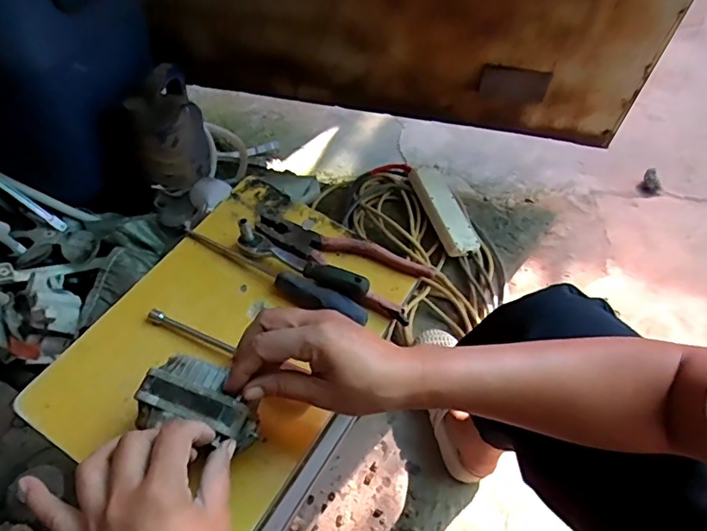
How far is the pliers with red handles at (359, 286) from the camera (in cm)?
55.1
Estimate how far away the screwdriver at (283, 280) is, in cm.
53.1
